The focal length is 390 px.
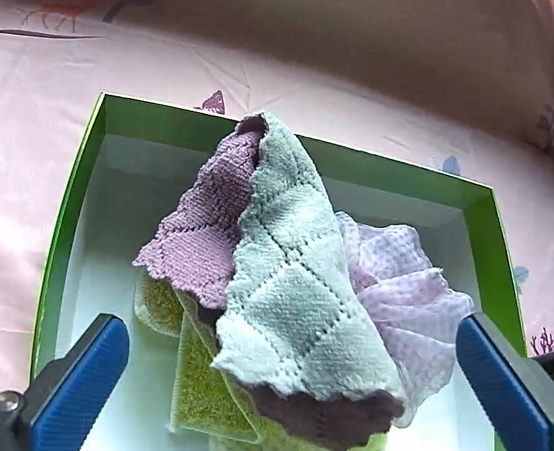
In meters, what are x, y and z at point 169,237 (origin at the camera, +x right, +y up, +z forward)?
(-0.053, -0.006, 0.190)

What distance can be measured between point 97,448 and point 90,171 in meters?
0.151

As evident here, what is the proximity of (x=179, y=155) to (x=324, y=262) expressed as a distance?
12.0 cm

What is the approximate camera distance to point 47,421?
0.213ft

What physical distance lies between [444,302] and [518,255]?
245mm

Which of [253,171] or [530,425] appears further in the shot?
[253,171]

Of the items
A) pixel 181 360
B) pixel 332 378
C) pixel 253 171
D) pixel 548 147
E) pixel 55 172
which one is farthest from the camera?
pixel 548 147

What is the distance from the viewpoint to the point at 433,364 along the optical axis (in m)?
0.170

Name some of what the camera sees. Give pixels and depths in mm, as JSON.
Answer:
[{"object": "box", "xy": [485, 236], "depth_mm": 264}]

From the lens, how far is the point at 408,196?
0.273m

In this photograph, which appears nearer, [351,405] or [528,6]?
[351,405]

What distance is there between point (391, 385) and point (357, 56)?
0.359 metres

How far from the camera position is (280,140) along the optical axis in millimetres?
180

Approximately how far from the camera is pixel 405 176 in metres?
0.251

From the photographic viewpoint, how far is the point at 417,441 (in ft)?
0.773

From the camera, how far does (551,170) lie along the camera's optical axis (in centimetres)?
47.3

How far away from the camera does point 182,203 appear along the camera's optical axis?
0.645ft

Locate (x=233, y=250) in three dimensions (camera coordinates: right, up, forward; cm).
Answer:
(-1.9, -1.1, 17.3)
